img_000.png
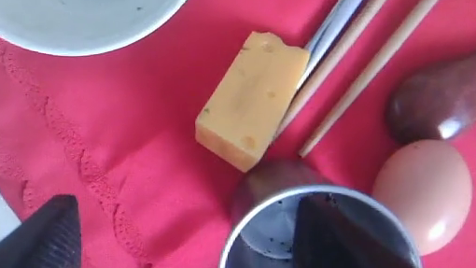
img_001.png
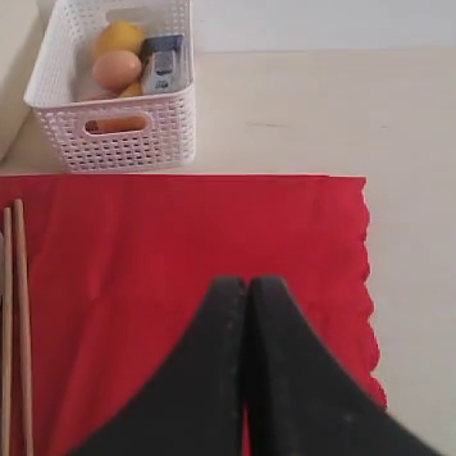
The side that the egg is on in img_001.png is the left.
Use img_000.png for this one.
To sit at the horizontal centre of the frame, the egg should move left.
